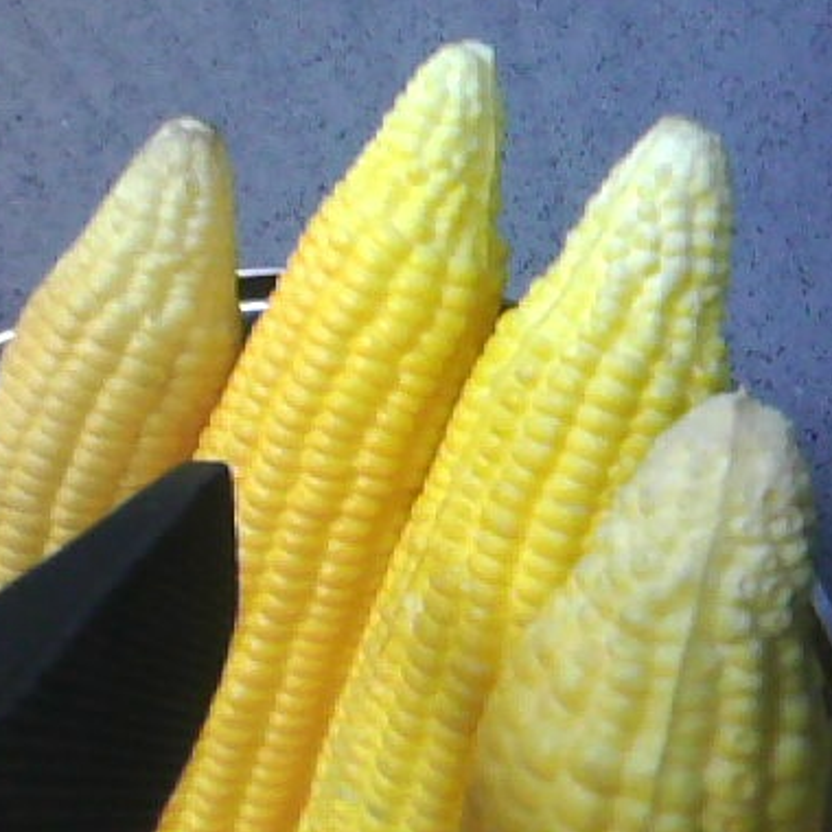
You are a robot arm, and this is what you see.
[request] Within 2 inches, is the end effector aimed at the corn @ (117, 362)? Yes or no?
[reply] No.
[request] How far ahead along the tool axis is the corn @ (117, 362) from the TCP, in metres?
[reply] 0.073 metres ahead.
